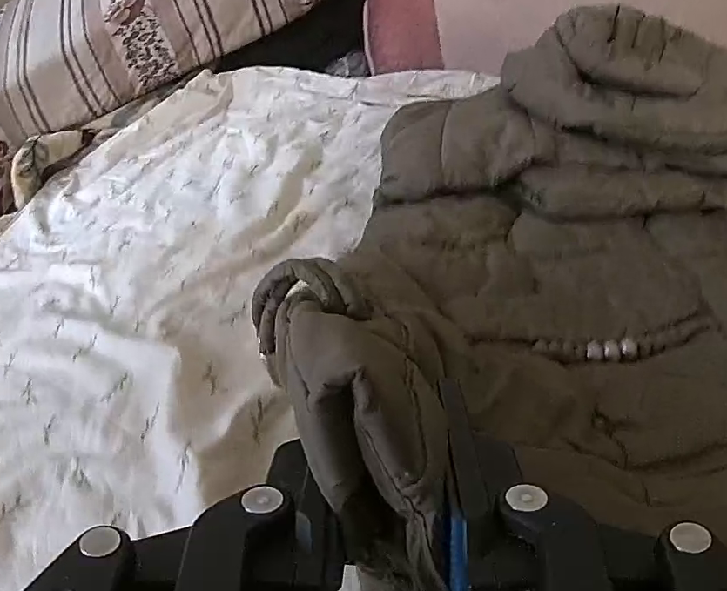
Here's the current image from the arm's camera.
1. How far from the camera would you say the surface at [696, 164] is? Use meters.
It's about 0.333 meters away.
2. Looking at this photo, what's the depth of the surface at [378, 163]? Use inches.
Looks like 21.4 inches.
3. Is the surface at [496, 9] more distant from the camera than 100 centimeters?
No.
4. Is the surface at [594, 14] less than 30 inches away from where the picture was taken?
Yes.
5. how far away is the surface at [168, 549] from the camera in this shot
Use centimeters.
That's 7.4 centimeters.
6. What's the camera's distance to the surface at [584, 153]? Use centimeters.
Estimated at 36.5 centimeters.
